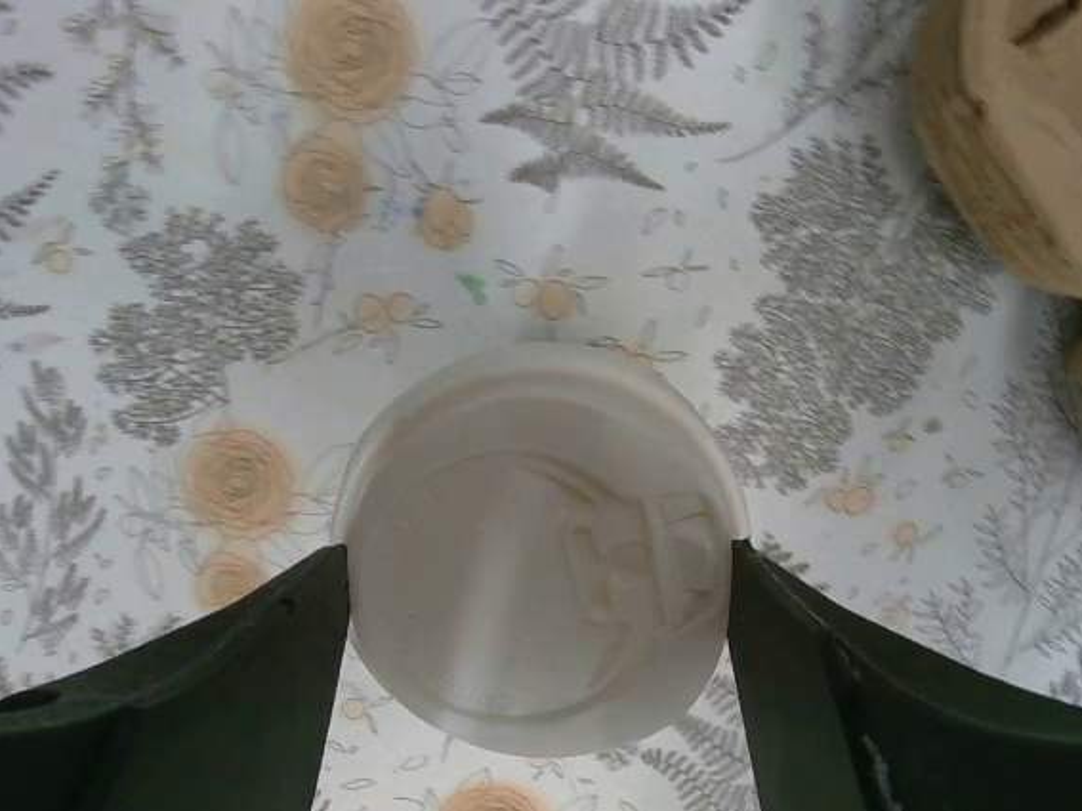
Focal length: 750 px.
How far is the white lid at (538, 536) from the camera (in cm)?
15.5
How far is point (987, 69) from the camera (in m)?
0.174
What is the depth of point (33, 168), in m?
0.234
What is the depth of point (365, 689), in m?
0.288
